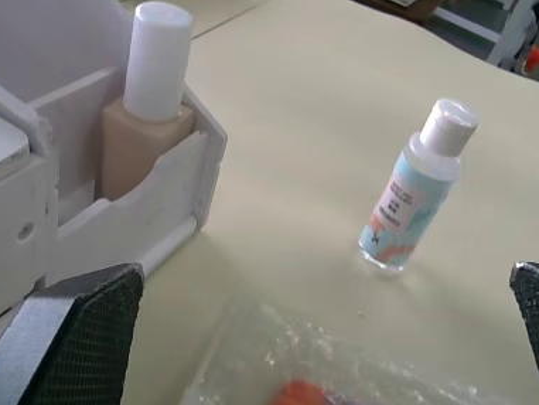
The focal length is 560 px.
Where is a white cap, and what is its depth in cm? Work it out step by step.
Position in the image: (147, 97)
Edges: (150, 118), (165, 3)
Span in pixels = sqrt((165 - 150)**2 + (118 - 3)**2) = 116 px
True span ~ 4.8 cm
Depth = focal length * true span / span in pixels = 560 * 4.8 / 116 = 23.2 cm
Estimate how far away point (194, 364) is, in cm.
25.1
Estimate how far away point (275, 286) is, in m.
0.298
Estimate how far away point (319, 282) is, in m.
0.308
